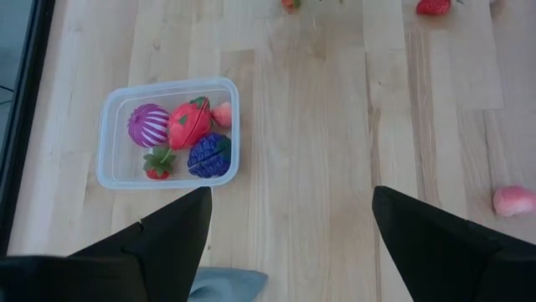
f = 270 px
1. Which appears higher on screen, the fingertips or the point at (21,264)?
the fingertips
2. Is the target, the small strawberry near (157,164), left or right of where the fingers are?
left
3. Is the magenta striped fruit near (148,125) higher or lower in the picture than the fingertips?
higher
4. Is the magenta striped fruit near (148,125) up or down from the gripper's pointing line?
down
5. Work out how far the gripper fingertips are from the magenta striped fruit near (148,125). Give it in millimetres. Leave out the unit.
271
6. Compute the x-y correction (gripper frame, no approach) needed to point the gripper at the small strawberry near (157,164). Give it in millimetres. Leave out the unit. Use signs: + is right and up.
[-145, -67]
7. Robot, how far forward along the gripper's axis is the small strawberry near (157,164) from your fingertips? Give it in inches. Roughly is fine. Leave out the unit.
8
